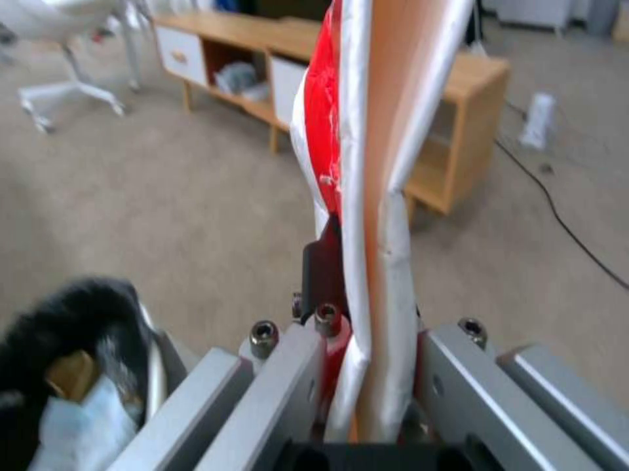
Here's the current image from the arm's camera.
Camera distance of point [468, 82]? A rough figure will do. about 82 cm
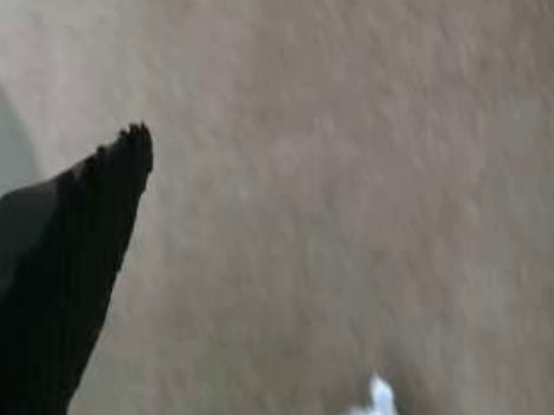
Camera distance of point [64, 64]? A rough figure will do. about 79 cm
